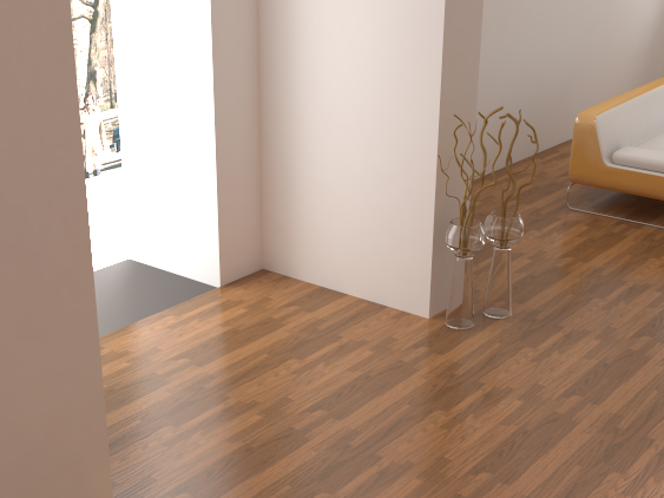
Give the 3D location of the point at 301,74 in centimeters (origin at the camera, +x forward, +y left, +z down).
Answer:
(542, 15, -89)

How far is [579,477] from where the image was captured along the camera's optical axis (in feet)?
12.9

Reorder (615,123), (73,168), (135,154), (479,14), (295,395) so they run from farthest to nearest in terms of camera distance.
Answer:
1. (615,123)
2. (135,154)
3. (479,14)
4. (295,395)
5. (73,168)

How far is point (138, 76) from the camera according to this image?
222 inches

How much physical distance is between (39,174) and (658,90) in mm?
5653

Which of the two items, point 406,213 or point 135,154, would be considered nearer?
point 406,213

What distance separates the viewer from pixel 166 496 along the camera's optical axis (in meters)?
3.79

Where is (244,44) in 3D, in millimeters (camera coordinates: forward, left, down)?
(5449, 444, -1043)

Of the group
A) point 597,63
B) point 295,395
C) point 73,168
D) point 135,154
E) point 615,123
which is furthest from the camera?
point 597,63

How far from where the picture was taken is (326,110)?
17.7 feet

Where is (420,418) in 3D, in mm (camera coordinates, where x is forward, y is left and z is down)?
(4349, -371, 711)

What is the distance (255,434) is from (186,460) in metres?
0.32

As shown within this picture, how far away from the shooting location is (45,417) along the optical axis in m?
3.42

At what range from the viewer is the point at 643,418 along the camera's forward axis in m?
4.36

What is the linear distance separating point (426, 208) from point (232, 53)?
4.16 feet

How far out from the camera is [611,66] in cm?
928

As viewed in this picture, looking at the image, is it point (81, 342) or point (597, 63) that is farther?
point (597, 63)

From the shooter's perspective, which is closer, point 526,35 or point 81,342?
point 81,342

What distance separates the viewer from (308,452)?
161 inches

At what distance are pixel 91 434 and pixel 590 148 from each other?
4.33 metres

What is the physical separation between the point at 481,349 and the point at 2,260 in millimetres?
2529

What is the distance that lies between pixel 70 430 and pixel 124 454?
579 mm

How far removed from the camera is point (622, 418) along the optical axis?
4359 millimetres
